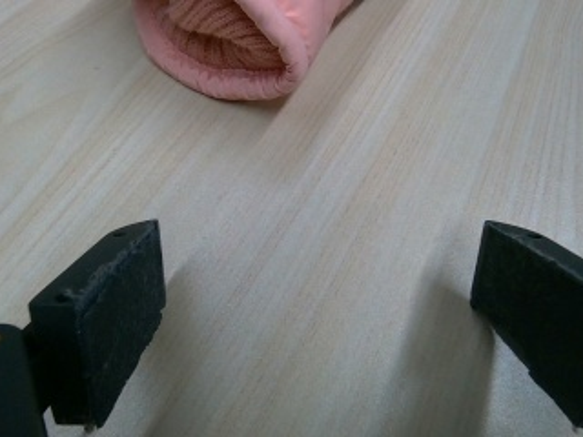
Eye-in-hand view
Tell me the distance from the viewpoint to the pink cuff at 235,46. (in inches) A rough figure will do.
Roughly 5 in.
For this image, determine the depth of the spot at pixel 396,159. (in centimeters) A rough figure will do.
Its depth is about 13 cm.
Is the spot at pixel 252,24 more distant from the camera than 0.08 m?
Yep
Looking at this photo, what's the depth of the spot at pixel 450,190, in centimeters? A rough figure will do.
Approximately 12 cm.
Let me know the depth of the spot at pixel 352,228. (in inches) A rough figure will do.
5 in, roughly.
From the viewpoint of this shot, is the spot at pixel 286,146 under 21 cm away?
Yep
